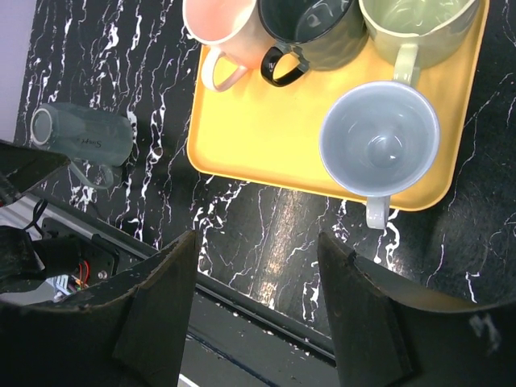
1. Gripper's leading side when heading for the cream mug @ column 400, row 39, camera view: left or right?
right
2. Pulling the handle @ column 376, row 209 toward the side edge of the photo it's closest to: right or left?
right
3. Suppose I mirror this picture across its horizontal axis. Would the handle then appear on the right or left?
right
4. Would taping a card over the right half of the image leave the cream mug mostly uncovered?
no
